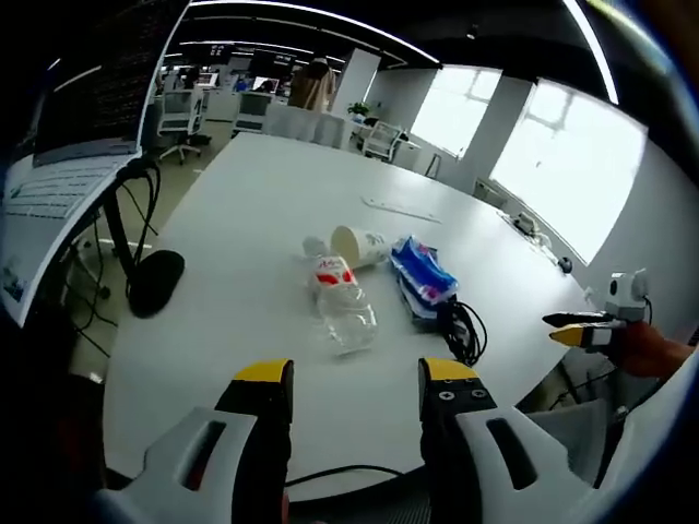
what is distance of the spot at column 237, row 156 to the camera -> 0.603 m.
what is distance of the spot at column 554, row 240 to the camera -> 1.792 m.
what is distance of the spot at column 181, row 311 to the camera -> 0.207 m.
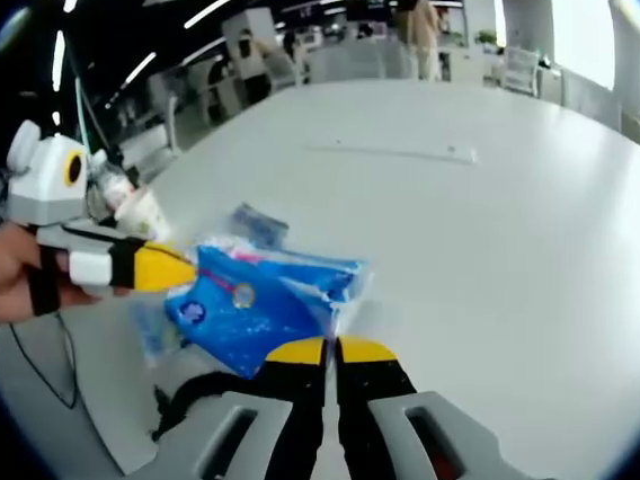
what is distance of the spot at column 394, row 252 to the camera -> 0.221 m.
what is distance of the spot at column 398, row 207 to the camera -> 0.260 m.
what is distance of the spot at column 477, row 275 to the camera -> 0.180 m.
